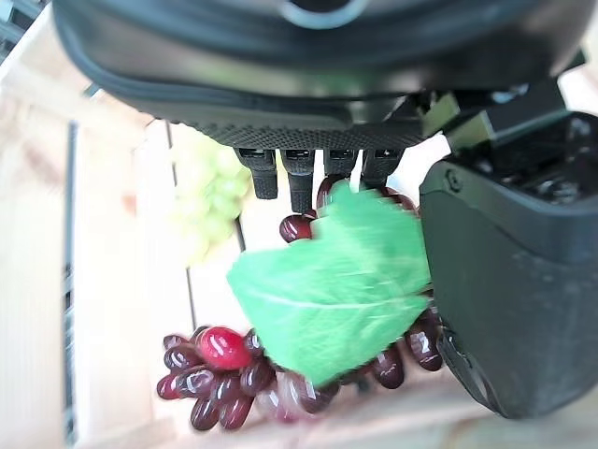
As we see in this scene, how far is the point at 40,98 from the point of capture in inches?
10.45

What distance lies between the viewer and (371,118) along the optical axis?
64mm

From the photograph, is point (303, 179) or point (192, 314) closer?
point (303, 179)

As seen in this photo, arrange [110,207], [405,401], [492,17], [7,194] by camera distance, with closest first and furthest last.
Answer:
[492,17] → [405,401] → [7,194] → [110,207]

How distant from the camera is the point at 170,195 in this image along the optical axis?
0.30 m

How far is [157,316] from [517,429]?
11.10 inches

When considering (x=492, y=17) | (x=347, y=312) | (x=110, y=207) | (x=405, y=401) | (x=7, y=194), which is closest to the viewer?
(x=492, y=17)

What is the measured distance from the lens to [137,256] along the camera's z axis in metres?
0.29

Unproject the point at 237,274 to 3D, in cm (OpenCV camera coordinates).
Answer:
(-3.3, 1.7, 12.0)

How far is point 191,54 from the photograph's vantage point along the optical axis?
0.143ft

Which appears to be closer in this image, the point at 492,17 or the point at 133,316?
the point at 492,17

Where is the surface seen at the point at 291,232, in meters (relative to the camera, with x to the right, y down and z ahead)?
(-0.013, -0.001, 0.165)

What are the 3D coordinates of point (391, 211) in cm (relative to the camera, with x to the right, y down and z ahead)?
(3.1, -0.9, 11.4)

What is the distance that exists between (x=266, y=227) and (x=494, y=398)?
0.629ft

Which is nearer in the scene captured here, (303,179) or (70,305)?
(303,179)

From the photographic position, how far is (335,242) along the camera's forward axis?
0.11 m

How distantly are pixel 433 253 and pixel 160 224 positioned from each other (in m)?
0.29

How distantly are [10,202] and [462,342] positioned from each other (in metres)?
0.32

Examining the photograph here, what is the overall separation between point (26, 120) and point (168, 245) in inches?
6.55

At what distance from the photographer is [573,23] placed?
0.132 ft

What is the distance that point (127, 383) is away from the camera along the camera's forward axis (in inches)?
9.27

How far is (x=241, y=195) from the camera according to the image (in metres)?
0.24

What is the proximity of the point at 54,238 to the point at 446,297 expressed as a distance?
0.990 feet
